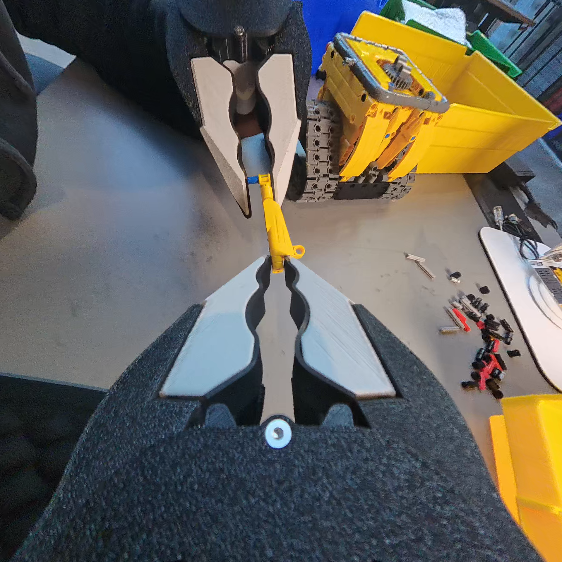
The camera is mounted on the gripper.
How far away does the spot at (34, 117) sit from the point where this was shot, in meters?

Somewhere near 0.181 meters.

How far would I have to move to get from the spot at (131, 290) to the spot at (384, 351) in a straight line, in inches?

About 6.7 inches.

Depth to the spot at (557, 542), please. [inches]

Its depth is about 5.2 inches.

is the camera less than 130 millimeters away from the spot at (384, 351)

yep

